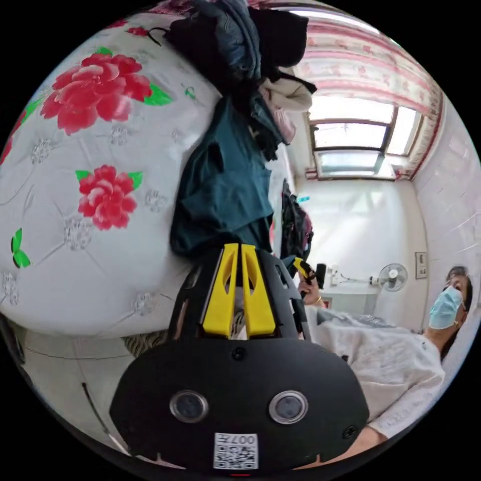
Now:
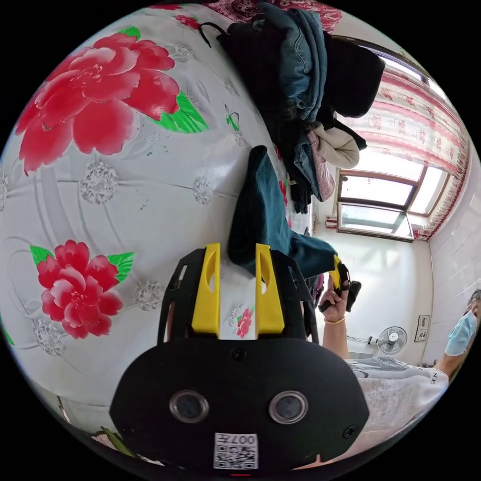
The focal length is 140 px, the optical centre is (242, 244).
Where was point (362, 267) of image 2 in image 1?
[349, 211]
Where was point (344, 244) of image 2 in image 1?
[328, 191]
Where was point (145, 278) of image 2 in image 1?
[149, 186]
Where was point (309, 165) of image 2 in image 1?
[265, 114]
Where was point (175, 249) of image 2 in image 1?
[166, 170]
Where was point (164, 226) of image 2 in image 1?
[158, 156]
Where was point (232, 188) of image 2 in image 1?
[198, 135]
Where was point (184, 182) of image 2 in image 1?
[165, 132]
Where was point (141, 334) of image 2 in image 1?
[148, 229]
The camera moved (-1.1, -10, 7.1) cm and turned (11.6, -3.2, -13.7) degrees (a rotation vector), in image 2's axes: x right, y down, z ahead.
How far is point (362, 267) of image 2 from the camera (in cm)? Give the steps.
Match in image 1: (349, 211)
Lens distortion: too large to triangulate
Depth by eye ≈ 168.7 cm
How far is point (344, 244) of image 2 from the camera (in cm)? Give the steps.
Match in image 1: (328, 191)
Lens distortion: too large to triangulate
Depth by eye ≈ 196.3 cm
